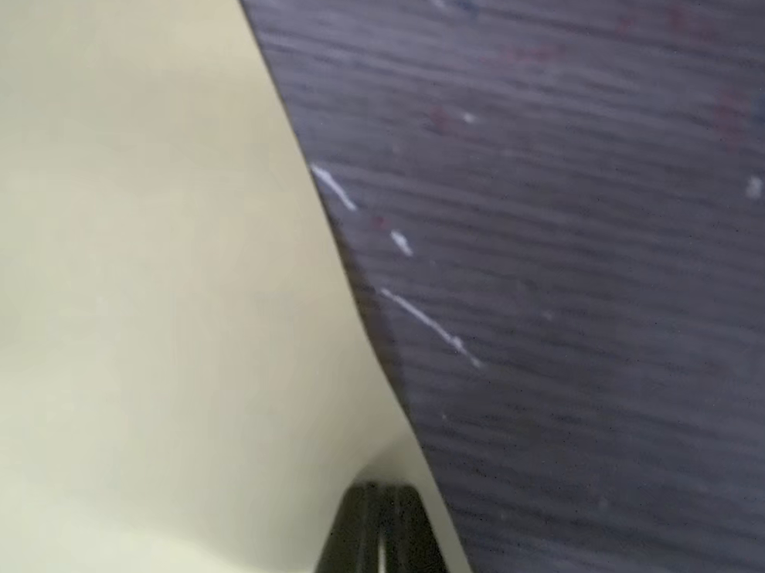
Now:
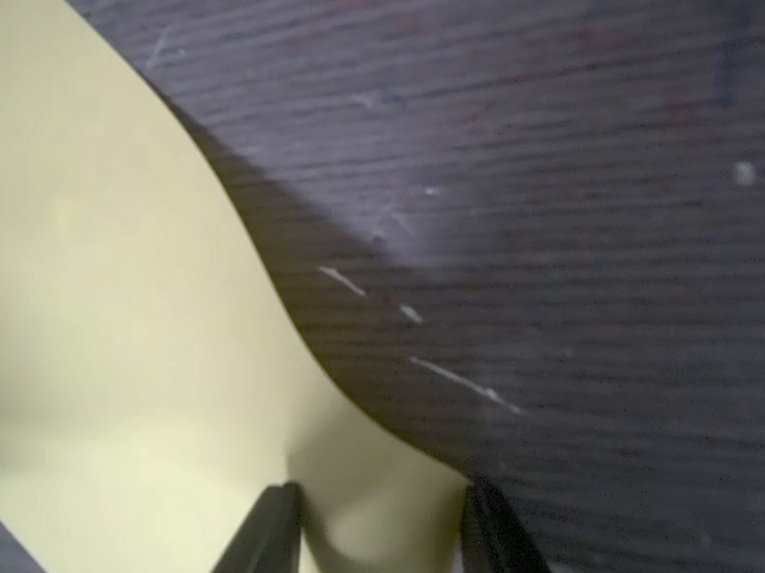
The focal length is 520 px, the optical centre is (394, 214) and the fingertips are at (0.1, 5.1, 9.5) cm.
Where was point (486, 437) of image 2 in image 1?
[436, 385]
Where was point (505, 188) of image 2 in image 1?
[546, 138]
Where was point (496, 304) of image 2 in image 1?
[495, 253]
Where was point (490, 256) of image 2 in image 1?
[506, 203]
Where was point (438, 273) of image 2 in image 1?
[446, 207]
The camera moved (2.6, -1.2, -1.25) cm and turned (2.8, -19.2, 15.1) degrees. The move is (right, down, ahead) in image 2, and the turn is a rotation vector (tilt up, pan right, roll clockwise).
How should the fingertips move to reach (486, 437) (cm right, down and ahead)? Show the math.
In image 1: (436, 385)
Lens distortion: small
Corrected for the turn = (436, 385) rotated by (-2.8, 19.2, -15.1) degrees = (679, 390)
Parallax in x = 679 − 486 = 193 px
Pixels from centre = 679 − 394 = 285 px
Depth = (focal length × move right − pixels from centre × move ahead) / parallax = (520 × 2.6 − 285 × (-1.25)) / 193 = (1352 − (-356.25)) / 193 = 1708.25 / 193 = 8.9 cm
Right of the camera ≈ 1.6 cm
Down from the camera ≈ 3.6 cm
From the fingertips = (right, down, depth) − fingertips = (1.6, 3.6, 8.9) − (0.1, 5.1, 9.5) = (1.5, -1.5, -0.6) cm
Would the fingertips close on that exact spot? maybe
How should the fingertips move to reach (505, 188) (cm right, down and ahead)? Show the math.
In image 1: (546, 138)
Lens distortion: small
Corrected for the turn = (546, 138) rotated by (-2.8, 19.2, -15.1) degrees = (732, 85)
Parallax in x = 732 − 505 = 227 px
Pixels from centre = 732 − 394 = 338 px
Depth = (focal length × move right − pixels from centre × move ahead) / parallax = (520 × 2.6 − 338 × (-1.25)) / 227 = (1352 − (-422.5)) / 227 = 1774.5 / 227 = 7.8 cm
Right of the camera = (x − centre x) × depth / focal length = (505 − 394) × 7.8 / 520 = 1.7 cm
Down from the camera = (y − centre y) × depth / focal length = (188 − 214) × 7.8 / 520 = -0.4 cm
From the fingertips = (right, down, depth) − fingertips = (1.7, -0.4, 7.8) − (0.1, 5.1, 9.5) = (1.6, -5.5, -1.7) cm
Would the fingertips close on that exact spot? no
